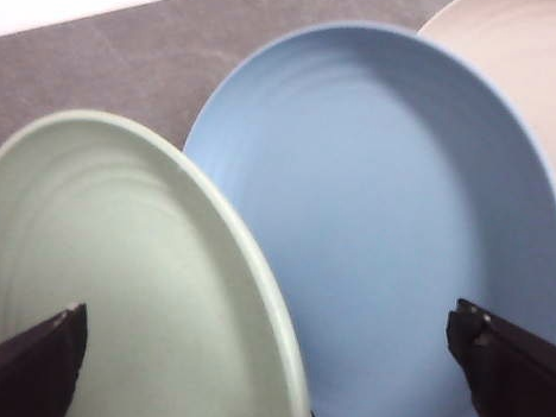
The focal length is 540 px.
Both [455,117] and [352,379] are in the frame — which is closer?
[455,117]

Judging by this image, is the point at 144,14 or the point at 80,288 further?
the point at 144,14

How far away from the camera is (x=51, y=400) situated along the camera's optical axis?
90 millimetres

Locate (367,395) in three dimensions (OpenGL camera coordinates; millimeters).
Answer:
(40, -83, -241)

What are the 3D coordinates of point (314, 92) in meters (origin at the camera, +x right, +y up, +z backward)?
(0.017, 0.055, -0.254)

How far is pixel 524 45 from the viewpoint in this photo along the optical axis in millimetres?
328

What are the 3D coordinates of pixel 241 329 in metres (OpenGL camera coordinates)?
(-0.011, -0.038, -0.168)

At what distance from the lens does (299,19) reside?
1.763 feet

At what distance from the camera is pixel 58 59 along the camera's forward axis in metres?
0.464

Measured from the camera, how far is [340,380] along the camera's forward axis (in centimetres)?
25.2

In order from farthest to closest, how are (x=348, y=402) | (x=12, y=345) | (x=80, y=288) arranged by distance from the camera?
1. (x=348, y=402)
2. (x=80, y=288)
3. (x=12, y=345)

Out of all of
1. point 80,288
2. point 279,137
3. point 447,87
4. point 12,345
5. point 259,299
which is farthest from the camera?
point 279,137

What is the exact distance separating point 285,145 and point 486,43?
158 mm

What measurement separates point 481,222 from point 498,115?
0.135ft

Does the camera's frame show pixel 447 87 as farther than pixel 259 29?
No

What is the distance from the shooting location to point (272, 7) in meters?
0.545

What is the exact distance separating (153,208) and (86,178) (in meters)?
0.040

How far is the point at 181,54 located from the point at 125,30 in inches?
2.48

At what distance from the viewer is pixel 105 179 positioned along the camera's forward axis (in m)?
0.210

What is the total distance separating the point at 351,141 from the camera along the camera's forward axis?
0.247m

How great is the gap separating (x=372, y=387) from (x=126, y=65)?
0.354 metres

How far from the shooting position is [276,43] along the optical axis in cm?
24.9

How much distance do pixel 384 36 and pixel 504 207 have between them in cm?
8.0
